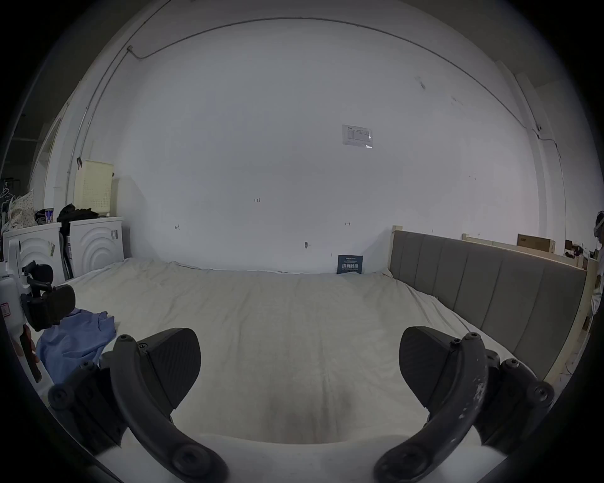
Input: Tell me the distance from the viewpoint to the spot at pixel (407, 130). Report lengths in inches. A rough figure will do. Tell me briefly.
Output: The camera is 43 inches from the spot at pixel (407, 130).
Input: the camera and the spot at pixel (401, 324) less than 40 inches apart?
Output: Yes
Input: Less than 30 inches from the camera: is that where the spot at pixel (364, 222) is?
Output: No
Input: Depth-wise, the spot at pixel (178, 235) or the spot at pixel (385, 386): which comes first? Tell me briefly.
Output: Closer: the spot at pixel (385, 386)
